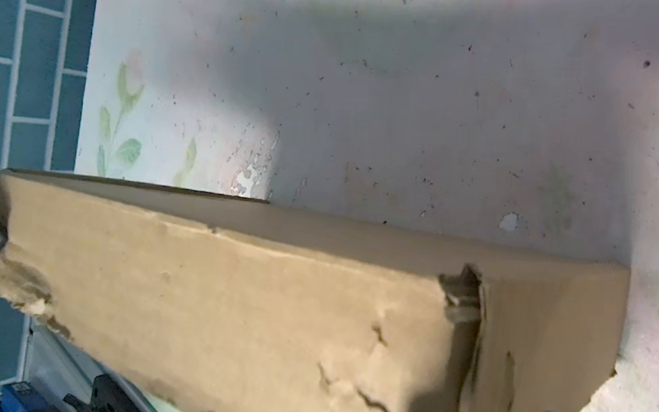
**I need the actual distance from the point at (478,84) to the point at (128,46), not the on-screen one. A rough figure will do.**
approx. 44 cm

**how far the point at (462,68) from the point at (272,57)
A rough figure will do.**
approx. 18 cm

**Seen from the camera, which is farther off, the point at (107,172) or the point at (31,357)?**
the point at (31,357)

**What's the depth of the point at (128,46) in this frame? A rough figure will do.**
approx. 57 cm

**Need to know if the point at (272,57) is further from the camera than the point at (40,161). Return a boolean.**
false

